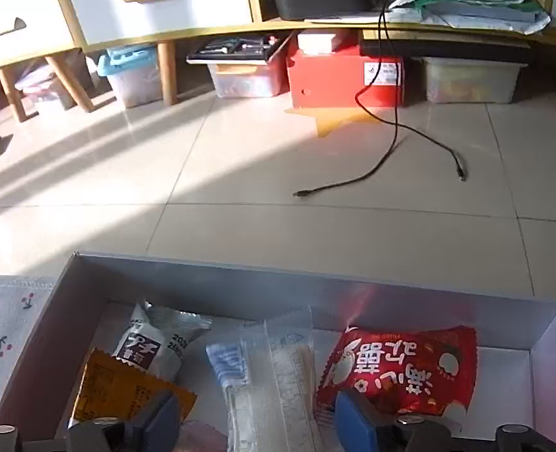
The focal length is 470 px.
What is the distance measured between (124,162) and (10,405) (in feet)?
2.630

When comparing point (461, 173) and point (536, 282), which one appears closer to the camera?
point (536, 282)

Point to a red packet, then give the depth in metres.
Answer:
[404, 365], 0.188 metres

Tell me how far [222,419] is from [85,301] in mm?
97

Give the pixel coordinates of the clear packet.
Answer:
(280, 419)

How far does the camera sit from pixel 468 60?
32.60 inches

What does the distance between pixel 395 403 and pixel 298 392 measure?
0.040 meters

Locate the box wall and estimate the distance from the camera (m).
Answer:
[554, 356], 0.187 m

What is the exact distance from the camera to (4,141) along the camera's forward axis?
1065mm

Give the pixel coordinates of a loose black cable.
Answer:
[395,123]

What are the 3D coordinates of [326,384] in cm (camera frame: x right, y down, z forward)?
(2.2, 7.1, 20.5)

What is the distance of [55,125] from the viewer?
42.04 inches

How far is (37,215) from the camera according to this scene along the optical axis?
864mm

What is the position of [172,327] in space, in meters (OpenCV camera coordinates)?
(-0.050, 0.048, 0.220)

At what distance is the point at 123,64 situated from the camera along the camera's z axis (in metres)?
0.972

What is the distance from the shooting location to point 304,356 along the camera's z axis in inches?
8.20

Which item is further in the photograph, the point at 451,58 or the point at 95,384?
the point at 451,58

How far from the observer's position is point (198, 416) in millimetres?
202

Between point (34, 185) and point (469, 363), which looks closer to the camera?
point (469, 363)

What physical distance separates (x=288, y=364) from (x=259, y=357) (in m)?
0.014

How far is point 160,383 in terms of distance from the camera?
195 mm
